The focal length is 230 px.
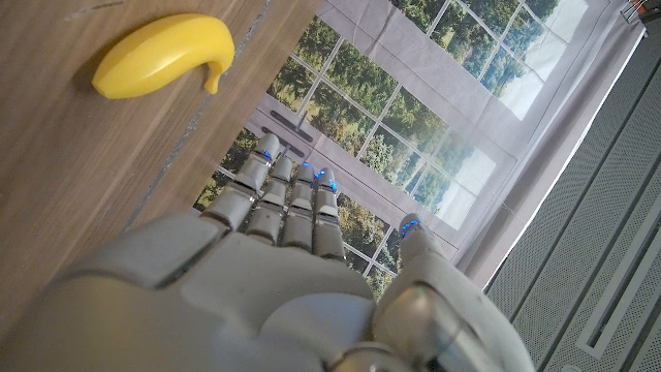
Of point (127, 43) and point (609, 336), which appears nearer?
point (127, 43)

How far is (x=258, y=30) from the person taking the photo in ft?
1.185

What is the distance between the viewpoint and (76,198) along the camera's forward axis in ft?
0.716

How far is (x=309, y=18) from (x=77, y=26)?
53.5cm

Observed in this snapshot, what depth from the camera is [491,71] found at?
0.703 m

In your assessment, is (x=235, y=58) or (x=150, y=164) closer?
(x=150, y=164)

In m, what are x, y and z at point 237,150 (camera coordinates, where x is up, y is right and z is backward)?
(0.106, -0.254, -0.603)

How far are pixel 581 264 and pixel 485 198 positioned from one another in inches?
33.78

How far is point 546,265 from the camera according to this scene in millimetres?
1235

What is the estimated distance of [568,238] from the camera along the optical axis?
1215mm

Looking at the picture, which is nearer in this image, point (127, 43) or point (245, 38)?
point (127, 43)

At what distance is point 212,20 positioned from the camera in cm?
21.1

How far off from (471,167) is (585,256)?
0.956 metres

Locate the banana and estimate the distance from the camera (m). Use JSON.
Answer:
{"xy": [165, 54], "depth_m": 0.175}

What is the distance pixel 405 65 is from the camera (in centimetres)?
66.0

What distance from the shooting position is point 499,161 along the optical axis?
0.742m

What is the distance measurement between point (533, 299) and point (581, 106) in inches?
36.42

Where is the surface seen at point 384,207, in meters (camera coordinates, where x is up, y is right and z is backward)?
(-0.036, 0.152, -0.699)
